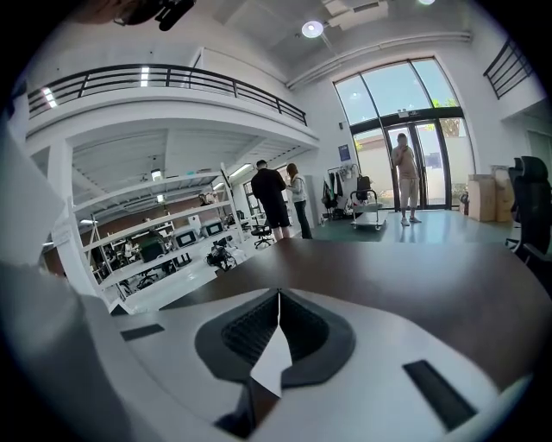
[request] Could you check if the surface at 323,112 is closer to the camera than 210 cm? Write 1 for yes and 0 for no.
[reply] 0
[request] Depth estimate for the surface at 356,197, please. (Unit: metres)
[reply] The depth is 3.369 m.
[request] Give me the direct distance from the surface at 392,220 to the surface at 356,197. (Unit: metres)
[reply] Straight line: 1.175 m.
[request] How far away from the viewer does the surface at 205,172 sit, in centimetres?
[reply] That's 158.6 cm.
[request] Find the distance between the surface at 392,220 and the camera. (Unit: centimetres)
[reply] 261.2 cm from the camera.
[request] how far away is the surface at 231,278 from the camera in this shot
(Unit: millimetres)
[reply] It's 566 mm away.
